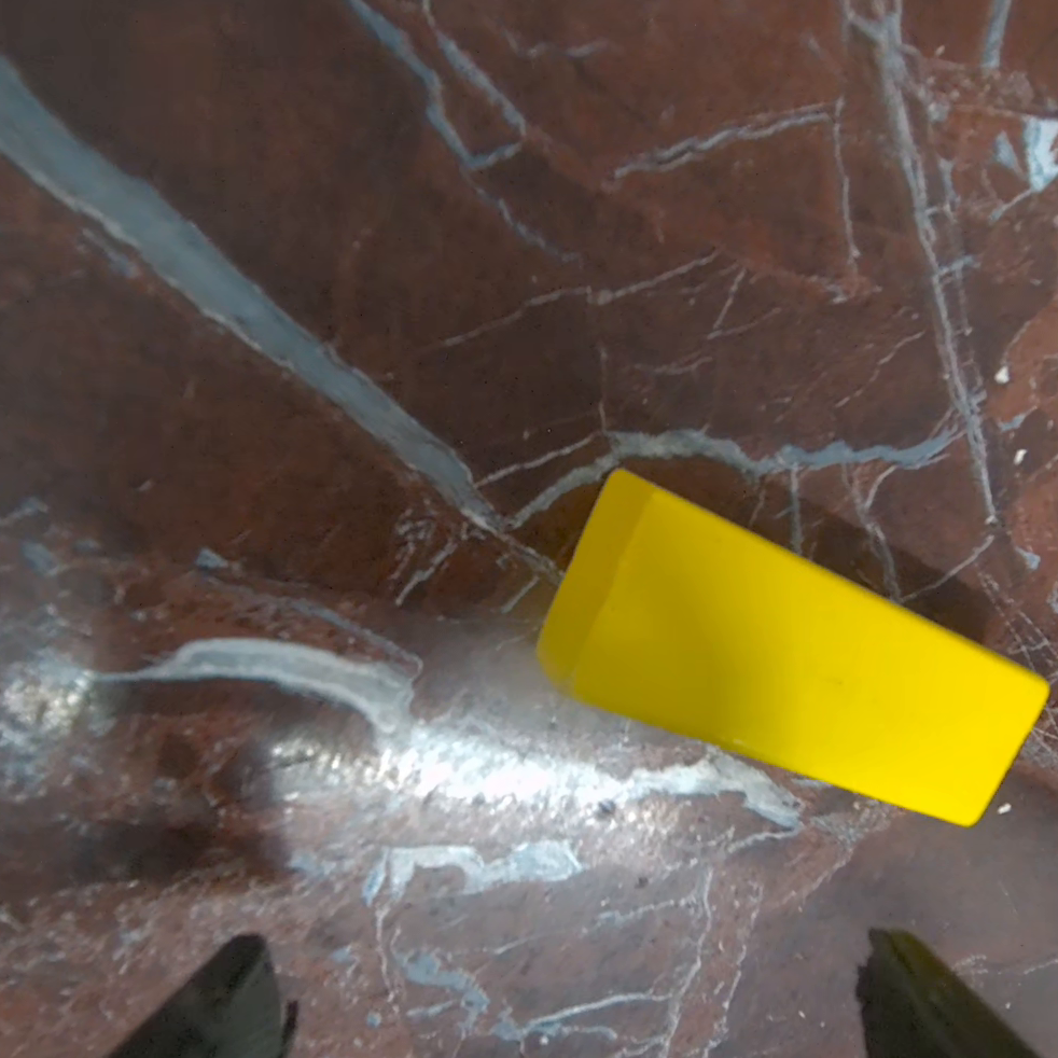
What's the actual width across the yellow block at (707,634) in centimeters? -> 2.9 cm
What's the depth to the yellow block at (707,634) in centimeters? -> 10.3 cm
